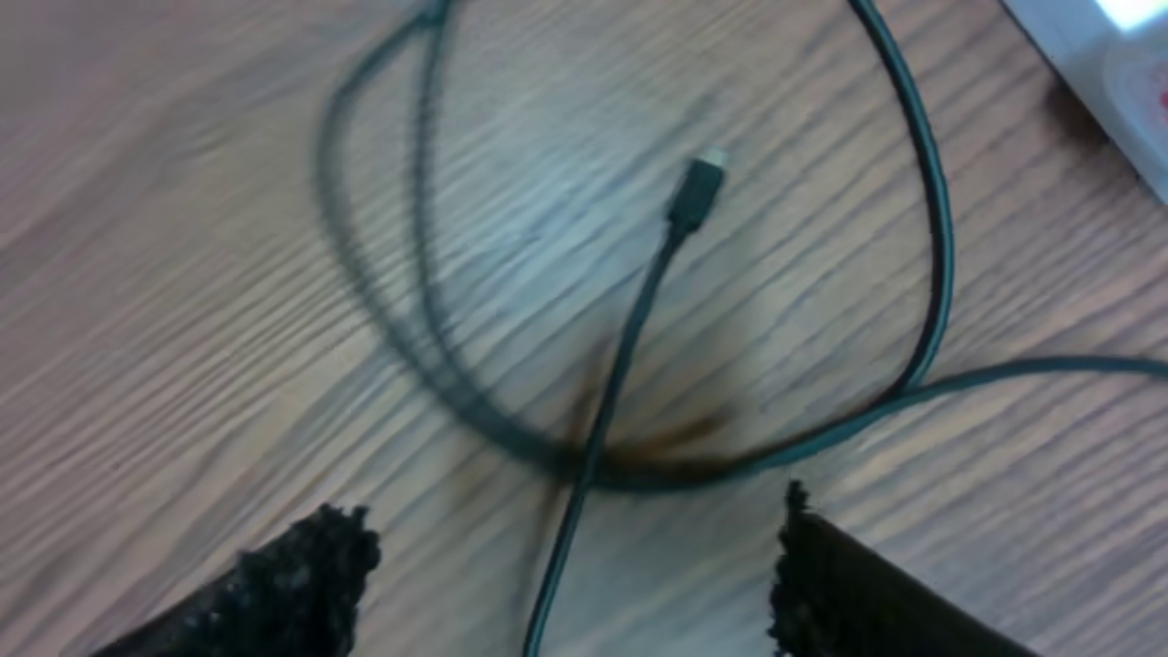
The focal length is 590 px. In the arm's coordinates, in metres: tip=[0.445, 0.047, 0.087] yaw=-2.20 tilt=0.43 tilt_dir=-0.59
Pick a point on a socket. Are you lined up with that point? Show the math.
Socket: at (1117, 53)
Where the gripper would land: (585, 435)
Offset right in the picture: about 0.140 m
Offset up in the picture: about 0.107 m
Picture right, in the arm's axes = (cos(yaw), sin(yaw)) = (cos(-2.20), sin(-2.20)) = (-0.589, -0.808)
Picture up, in the arm's axes = (-sin(yaw), cos(yaw)) = (0.808, -0.589)
Move = offset right * picture right + offset up * picture up = 0.140 * (-0.589, -0.808) + 0.107 * (0.808, -0.589) = (0.004, -0.176) m
Target = tip + move = (0.445, 0.047) + (0.004, -0.176) = (0.449, -0.129) m
Distance to move = sqrt(0.004^2 + (-0.176)^2) = 0.176 m
Lined up (within 0.02 m)? 0.176 >= 0.02, so no
